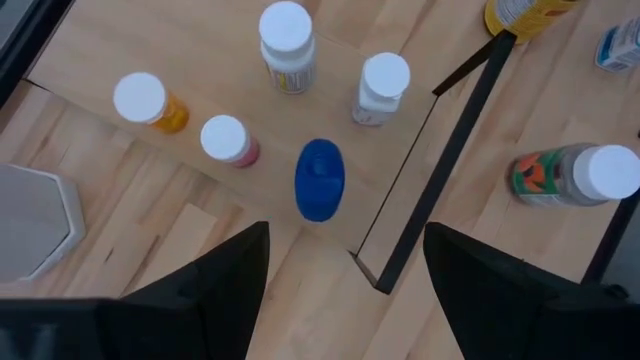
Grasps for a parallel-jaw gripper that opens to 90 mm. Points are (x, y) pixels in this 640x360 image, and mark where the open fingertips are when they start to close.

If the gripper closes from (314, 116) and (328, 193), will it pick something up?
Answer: No

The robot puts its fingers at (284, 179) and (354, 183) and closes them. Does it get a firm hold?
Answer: Yes

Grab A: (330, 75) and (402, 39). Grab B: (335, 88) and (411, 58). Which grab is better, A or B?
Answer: B

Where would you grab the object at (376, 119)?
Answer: [[350, 87], [407, 94]]

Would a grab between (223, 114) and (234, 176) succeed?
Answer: Yes

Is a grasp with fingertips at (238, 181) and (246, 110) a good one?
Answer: Yes

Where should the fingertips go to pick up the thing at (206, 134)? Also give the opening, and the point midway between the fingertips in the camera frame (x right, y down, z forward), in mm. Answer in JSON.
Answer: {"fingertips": [[213, 170], [252, 118]], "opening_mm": 60, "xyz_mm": [-83, -36, 299]}

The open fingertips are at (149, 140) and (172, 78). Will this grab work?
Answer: Yes

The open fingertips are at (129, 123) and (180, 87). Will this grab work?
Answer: Yes

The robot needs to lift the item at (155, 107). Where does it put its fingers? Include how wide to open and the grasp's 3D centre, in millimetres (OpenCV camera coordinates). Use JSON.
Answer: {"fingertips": [[136, 135], [174, 78]], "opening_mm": 66, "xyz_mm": [-160, -73, 309]}

